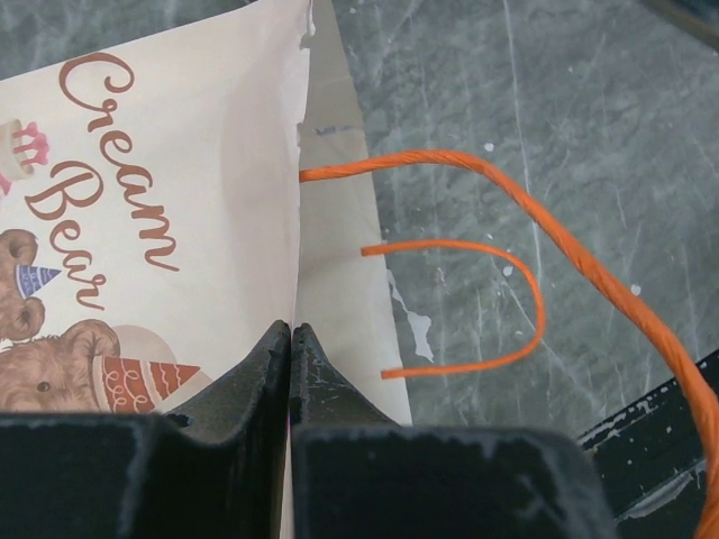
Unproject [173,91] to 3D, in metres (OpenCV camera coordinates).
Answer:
(-0.133, -0.127, 0.334)

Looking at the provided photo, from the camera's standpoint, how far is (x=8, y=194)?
1.004ft

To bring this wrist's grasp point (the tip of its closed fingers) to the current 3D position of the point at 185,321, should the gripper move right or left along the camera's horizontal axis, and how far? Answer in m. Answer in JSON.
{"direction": "left", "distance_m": 0.095}

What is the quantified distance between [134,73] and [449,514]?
1.244 feet

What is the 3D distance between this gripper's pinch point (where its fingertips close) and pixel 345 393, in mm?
61

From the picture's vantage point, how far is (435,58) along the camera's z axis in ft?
1.236

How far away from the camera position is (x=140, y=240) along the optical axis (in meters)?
0.318

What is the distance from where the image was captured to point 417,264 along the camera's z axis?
35.9 centimetres

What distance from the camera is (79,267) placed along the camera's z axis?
308 millimetres

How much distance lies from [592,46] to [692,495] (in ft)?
1.169

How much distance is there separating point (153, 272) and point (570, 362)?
31.1 centimetres

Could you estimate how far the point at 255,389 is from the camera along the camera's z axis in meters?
0.091

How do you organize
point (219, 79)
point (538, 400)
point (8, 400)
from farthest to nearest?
point (538, 400) → point (219, 79) → point (8, 400)

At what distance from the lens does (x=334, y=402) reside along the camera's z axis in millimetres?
85

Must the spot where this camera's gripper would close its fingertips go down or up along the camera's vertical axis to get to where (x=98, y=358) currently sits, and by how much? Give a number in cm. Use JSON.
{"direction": "down", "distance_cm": 4.0}

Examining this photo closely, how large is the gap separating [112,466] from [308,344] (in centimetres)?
8.9

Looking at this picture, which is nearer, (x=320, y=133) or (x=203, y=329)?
(x=203, y=329)

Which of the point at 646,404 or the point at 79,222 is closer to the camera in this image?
the point at 79,222

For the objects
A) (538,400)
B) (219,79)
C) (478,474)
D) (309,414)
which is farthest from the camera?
(538,400)

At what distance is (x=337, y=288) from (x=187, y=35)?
208mm

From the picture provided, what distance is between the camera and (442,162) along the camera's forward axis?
1.209 ft

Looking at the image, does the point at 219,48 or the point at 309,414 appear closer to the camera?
the point at 309,414

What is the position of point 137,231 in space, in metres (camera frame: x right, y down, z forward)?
(-0.152, -0.026, 0.319)

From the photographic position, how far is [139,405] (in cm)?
29.9

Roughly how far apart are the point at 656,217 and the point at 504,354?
0.558 ft

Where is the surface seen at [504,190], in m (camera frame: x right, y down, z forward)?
(0.108, -0.060, 0.378)

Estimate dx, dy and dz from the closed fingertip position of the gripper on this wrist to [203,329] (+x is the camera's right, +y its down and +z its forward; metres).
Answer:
(-0.083, 0.021, 0.165)
